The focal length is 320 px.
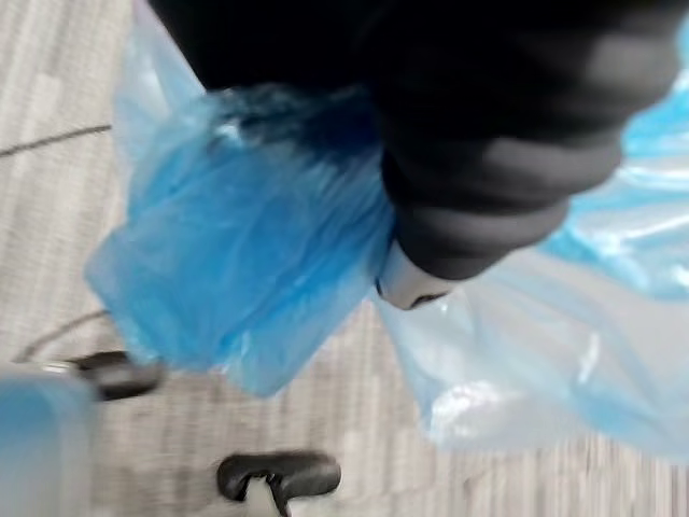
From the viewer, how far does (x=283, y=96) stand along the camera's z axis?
0.08 m

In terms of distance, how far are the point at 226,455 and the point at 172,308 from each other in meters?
0.52

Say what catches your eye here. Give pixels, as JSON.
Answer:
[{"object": "bag", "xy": [242, 252]}]

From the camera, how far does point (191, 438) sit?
1.682 ft

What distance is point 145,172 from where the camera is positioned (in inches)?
3.89

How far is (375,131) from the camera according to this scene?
89mm

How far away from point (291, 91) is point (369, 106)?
0.02 m

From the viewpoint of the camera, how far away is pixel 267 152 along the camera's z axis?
0.09 metres

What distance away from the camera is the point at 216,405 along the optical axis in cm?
53.1

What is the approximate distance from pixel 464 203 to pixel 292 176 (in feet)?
0.18

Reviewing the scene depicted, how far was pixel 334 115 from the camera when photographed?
0.09 m

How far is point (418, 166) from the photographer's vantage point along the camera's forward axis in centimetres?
5.9

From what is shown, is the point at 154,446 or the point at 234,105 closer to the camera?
the point at 234,105

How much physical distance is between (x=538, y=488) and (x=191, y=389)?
2.638 feet

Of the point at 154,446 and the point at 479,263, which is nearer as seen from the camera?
the point at 479,263

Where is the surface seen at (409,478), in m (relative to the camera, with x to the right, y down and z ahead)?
(0.106, 0.411, 0.640)

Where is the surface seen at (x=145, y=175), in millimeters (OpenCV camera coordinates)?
(-64, -29, 99)

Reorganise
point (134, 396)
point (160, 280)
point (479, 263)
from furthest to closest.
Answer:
1. point (134, 396)
2. point (160, 280)
3. point (479, 263)
